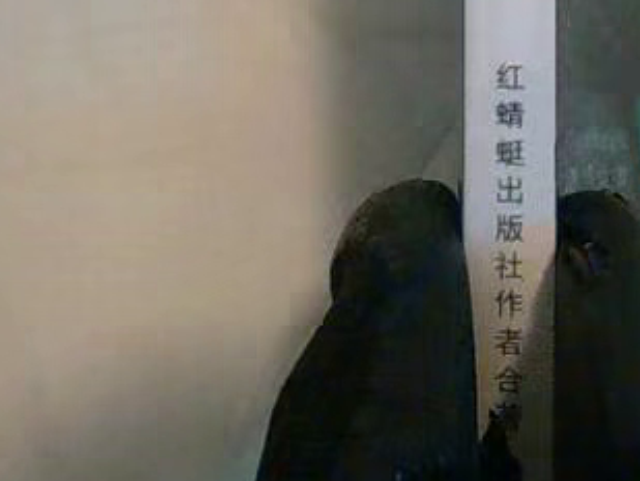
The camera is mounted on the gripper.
[request] How much distance lies between the spot at pixel (102, 403) and the spot at pixel (282, 430), point to point? Give it in mm. Leave out the unit.
[reply] 109
[request] Guess how far the spot at pixel (19, 69) is from the lens. Give it in mm. Leave out the unit.
[reply] 183
[request] Is the spot at pixel (415, 214) in excess of 140 millimeters from the lens? Answer yes or no.
[reply] No.
